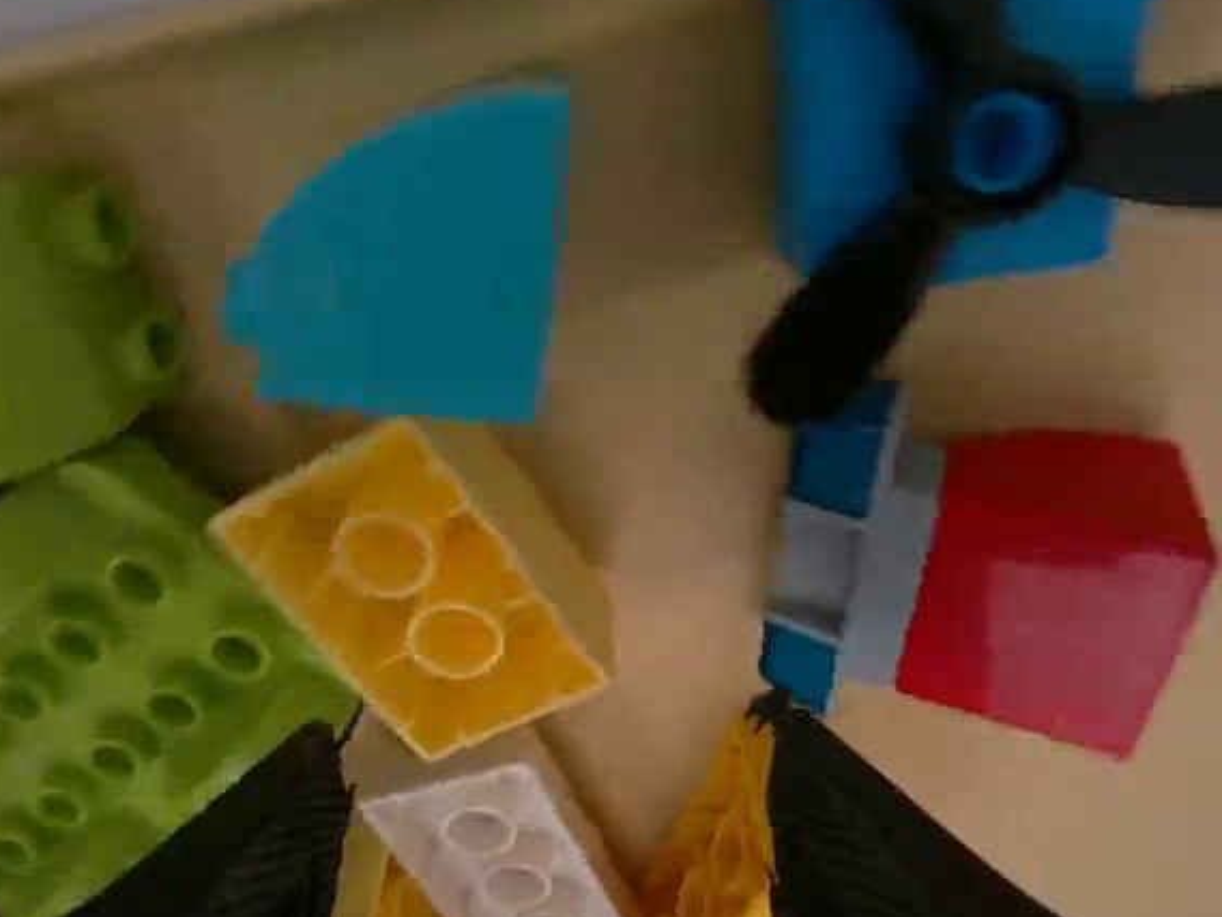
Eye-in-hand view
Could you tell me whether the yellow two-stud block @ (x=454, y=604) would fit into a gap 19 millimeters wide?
nope
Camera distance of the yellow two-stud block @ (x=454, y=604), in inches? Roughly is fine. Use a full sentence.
The range from the camera to the yellow two-stud block @ (x=454, y=604) is 4 inches.
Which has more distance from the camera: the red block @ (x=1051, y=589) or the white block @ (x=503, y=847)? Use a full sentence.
Measured from the camera, the farther of the white block @ (x=503, y=847) and the red block @ (x=1051, y=589) is the white block.
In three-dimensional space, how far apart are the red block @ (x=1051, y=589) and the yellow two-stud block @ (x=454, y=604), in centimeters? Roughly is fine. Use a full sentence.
The segment joining the red block @ (x=1051, y=589) and the yellow two-stud block @ (x=454, y=604) has a length of 8 centimeters.
